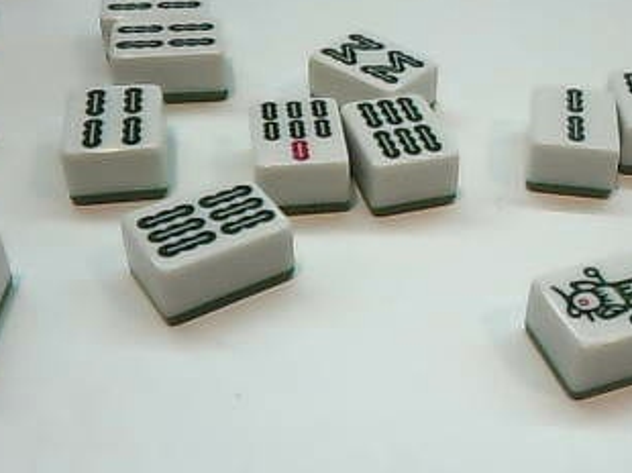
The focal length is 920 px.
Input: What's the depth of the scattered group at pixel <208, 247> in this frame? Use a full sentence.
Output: The scattered group at pixel <208, 247> sits 28 cm from the camera.
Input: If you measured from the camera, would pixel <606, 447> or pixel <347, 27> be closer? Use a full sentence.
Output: Weighing pixel <606, 447> against pixel <347, 27> for camera distance, the nearer is pixel <606, 447>.
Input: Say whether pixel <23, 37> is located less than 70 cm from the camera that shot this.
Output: Yes
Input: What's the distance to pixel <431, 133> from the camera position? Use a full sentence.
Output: The distance between the camera and pixel <431, 133> comes out to 33 cm.
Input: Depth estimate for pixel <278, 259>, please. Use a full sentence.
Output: Pixel <278, 259> sits 29 cm from the camera.
